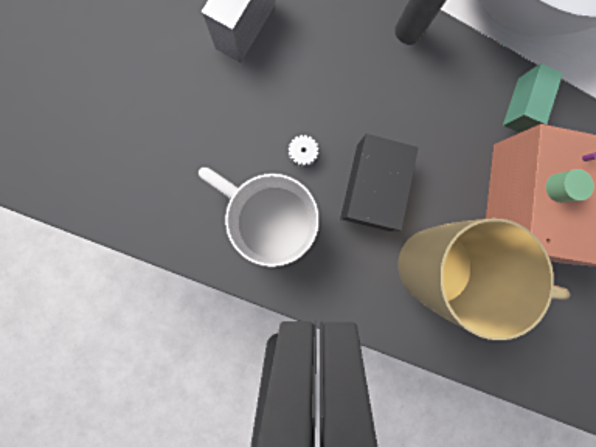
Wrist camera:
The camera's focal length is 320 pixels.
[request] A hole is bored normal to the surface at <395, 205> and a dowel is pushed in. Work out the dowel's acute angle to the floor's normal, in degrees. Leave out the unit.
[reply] 0
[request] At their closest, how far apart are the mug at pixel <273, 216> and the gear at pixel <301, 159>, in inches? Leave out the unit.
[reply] 1
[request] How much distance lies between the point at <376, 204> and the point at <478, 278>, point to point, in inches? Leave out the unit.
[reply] 5
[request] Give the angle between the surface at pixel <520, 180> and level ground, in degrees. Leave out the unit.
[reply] 90
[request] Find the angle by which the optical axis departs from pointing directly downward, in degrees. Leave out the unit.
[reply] 4
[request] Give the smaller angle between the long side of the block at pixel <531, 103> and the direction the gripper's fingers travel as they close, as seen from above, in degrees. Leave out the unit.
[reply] 69
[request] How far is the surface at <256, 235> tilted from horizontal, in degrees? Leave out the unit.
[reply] 0
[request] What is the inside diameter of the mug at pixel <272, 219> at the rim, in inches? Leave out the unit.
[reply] 3
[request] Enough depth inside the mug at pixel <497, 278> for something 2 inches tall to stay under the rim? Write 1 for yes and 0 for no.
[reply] 1
